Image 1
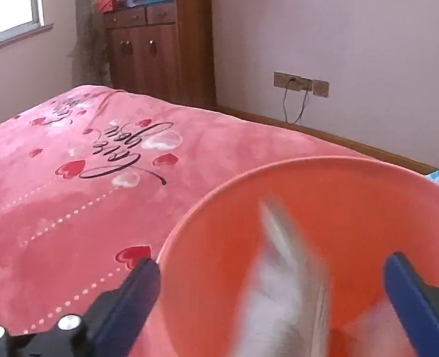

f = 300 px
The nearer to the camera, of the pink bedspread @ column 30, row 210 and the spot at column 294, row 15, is the pink bedspread @ column 30, row 210.
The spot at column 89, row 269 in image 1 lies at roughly 0.46m from the camera.
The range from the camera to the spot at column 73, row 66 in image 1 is 2.24m.
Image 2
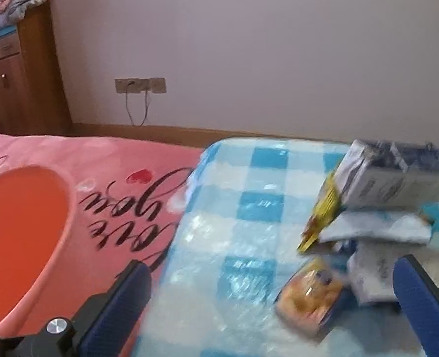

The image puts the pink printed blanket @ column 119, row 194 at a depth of 0.60m.
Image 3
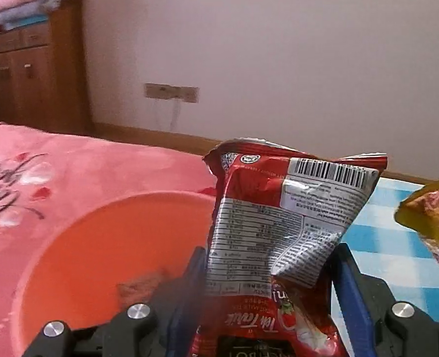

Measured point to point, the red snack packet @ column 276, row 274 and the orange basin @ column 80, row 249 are 0.22m apart.
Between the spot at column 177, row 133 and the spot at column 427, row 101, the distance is 1.44m.
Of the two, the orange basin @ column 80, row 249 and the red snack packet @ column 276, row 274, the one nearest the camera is the red snack packet.
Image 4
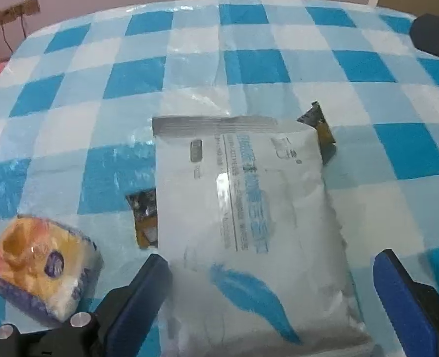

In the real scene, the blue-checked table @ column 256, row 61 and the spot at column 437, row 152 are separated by 0.19m, point to point.
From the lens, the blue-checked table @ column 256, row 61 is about 0.27m away.
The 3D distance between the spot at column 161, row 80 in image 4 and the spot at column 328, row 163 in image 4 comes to 0.16m.
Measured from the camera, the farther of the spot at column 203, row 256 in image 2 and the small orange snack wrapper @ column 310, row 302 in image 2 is the spot at column 203, row 256 in image 2.
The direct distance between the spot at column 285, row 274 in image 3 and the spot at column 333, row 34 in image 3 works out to 1.42m.
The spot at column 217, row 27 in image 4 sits 0.31m from the camera.
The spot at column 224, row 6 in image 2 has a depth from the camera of 1.27m.
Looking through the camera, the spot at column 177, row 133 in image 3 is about 1.83m away.
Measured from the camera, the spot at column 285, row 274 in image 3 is 0.10m away.
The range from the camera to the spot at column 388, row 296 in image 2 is 0.21m.
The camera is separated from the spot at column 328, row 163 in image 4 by 0.20m.
